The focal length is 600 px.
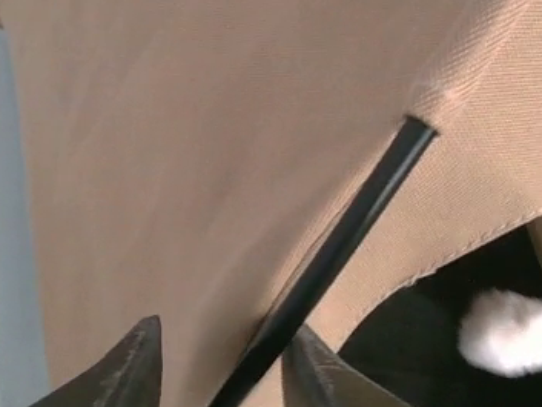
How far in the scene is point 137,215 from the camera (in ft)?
0.68

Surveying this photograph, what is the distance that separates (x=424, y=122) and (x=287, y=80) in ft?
0.15

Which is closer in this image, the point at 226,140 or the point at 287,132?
the point at 287,132

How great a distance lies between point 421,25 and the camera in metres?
0.12

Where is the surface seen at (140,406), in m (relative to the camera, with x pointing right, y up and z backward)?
(-0.025, -0.038, -0.108)

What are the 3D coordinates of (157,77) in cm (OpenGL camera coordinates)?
(-3.8, 4.2, -20.3)

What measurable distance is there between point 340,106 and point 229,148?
42 mm

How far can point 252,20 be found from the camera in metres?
0.17

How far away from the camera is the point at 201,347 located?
150 millimetres

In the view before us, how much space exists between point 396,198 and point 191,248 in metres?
0.06

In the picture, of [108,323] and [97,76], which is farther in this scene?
[97,76]

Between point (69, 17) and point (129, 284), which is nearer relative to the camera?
point (129, 284)

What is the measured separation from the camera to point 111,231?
22.4 cm

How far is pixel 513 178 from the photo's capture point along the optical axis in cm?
14.6

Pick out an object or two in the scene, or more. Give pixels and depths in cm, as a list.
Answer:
- black pole (329, 255): 12.4 cm

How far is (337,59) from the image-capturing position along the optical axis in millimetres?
139

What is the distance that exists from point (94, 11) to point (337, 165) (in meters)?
0.17

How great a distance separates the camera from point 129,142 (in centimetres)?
21.6
